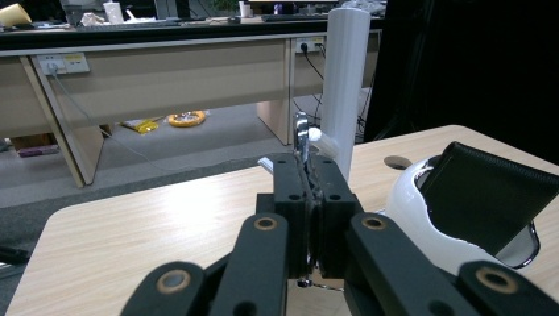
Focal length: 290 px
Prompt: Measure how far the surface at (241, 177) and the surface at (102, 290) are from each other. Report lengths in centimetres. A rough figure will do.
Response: 24 centimetres

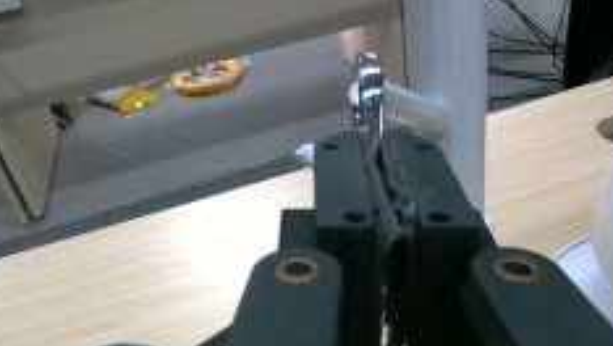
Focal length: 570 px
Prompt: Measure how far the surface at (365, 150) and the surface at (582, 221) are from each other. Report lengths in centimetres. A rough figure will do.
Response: 32 centimetres

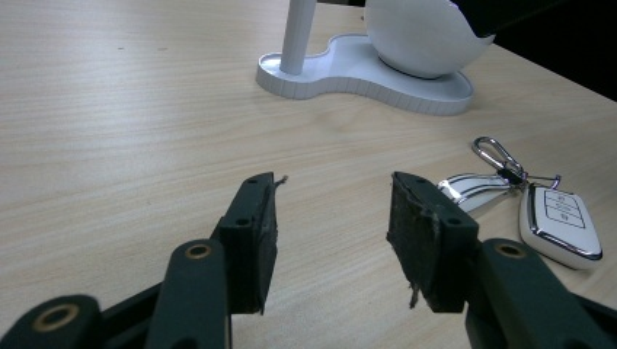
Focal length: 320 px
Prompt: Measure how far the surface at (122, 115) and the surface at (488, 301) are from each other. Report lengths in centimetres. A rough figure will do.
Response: 21 centimetres

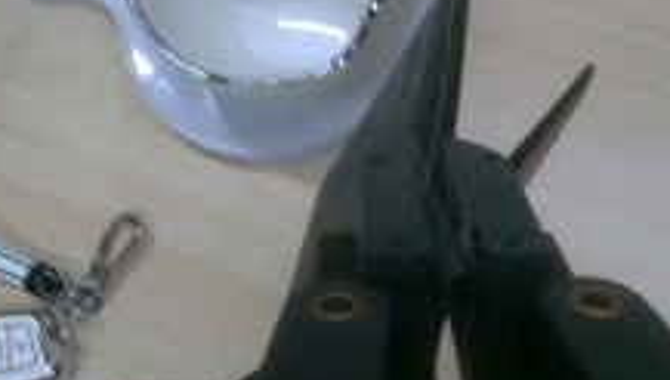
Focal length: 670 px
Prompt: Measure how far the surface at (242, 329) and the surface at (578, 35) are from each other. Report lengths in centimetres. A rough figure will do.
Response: 22 centimetres

